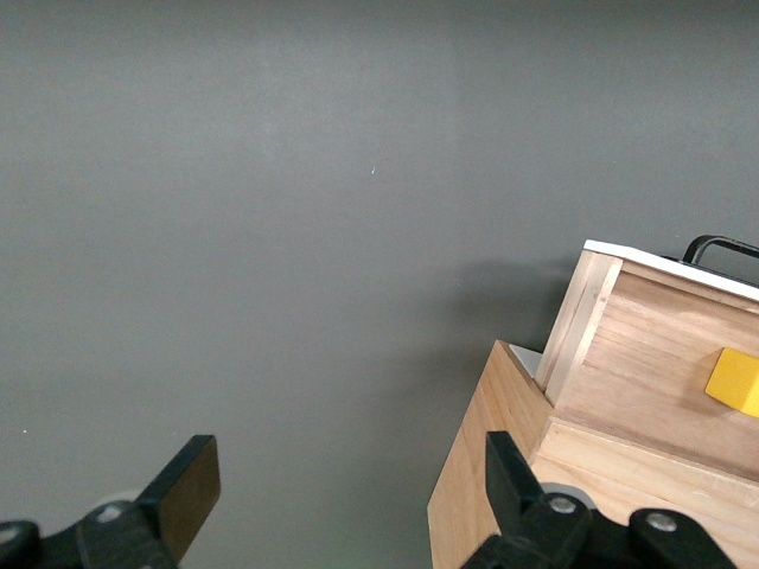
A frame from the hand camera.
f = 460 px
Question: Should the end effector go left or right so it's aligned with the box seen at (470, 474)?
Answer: right

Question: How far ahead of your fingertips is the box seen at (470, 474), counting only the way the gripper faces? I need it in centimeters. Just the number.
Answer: 32.7

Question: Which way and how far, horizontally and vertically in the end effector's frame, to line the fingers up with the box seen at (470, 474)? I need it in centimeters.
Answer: right: 10.6 and down: 17.1

